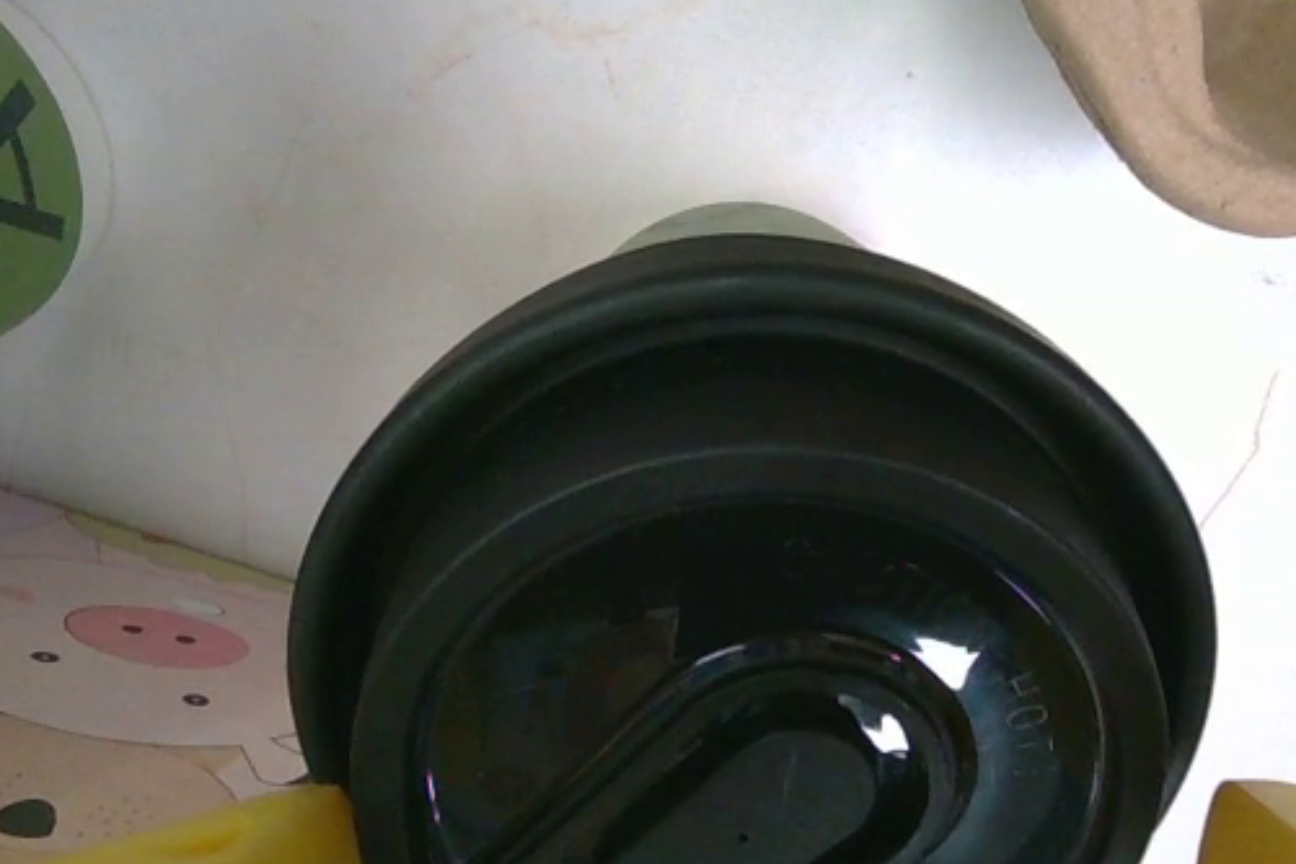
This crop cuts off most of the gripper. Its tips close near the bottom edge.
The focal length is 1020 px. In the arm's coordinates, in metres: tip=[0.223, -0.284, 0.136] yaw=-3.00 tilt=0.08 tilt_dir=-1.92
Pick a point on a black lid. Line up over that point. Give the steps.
Black lid: pixel (754, 609)
Going straight down, the gripper lands at: (781, 837)
Error right in the picture ≈ -0.002 m
Error up in the picture ≈ 0.028 m
Picture right, in the arm's axes = (cos(yaw), sin(yaw)) = (cos(-3.00), sin(-3.00)) = (-0.990, -0.141)
Picture up, in the arm's axes = (-sin(yaw), cos(yaw)) = (0.141, -0.990)
Move = error right * picture right + error up * picture up = -0.002 * (-0.990, -0.141) + 0.028 * (0.141, -0.990) = (0.006, -0.027) m
Target = tip + move = (0.223, -0.284) + (0.006, -0.027) = (0.229, -0.311) m
Length of the move = sqrt(0.006^2 + (-0.027)^2) = 0.028 m
Lined up to begin with (within 0.02 m)? 0.028 >= 0.02, so no
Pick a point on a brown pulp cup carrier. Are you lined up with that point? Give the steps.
Brown pulp cup carrier: pixel (1289, 91)
Going straight down, the gripper lands at: (781, 837)
Error right in the picture ≈ 0.077 m
Error up in the picture ≈ 0.062 m
Picture right, in the arm's axes = (cos(yaw), sin(yaw)) = (cos(-3.00), sin(-3.00)) = (-0.990, -0.141)
Picture up, in the arm's axes = (-sin(yaw), cos(yaw)) = (0.141, -0.990)
Move = error right * picture right + error up * picture up = 0.077 * (-0.990, -0.141) + 0.062 * (0.141, -0.990) = (-0.067, -0.072) m
Target = tip + move = (0.223, -0.284) + (-0.067, -0.072) = (0.156, -0.356) m
Length of the move = sqrt((-0.067)^2 + (-0.072)^2) = 0.098 m
Lined up (within 0.02 m)? 0.098 >= 0.02, so no
